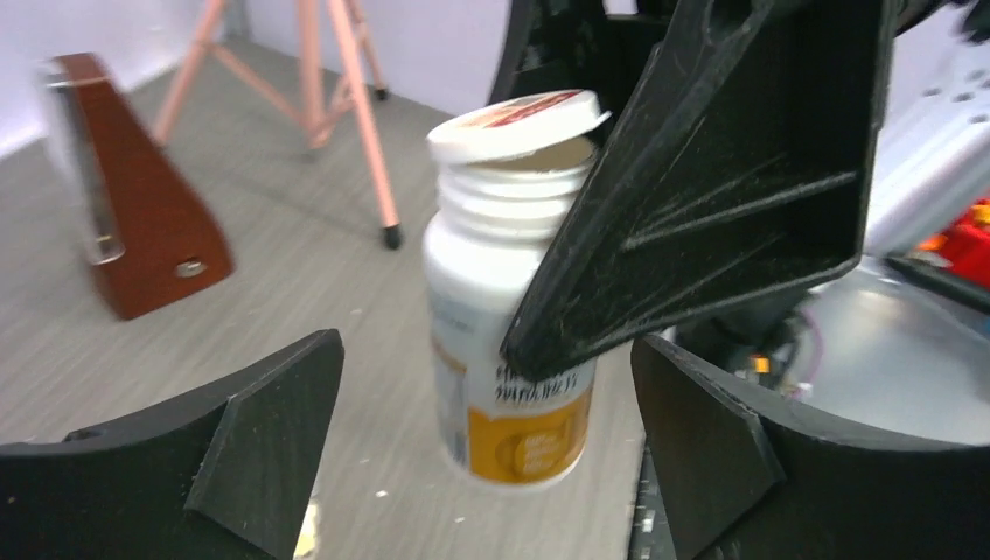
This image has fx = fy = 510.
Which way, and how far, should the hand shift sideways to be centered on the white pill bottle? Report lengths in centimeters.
Right 0.7 centimetres.
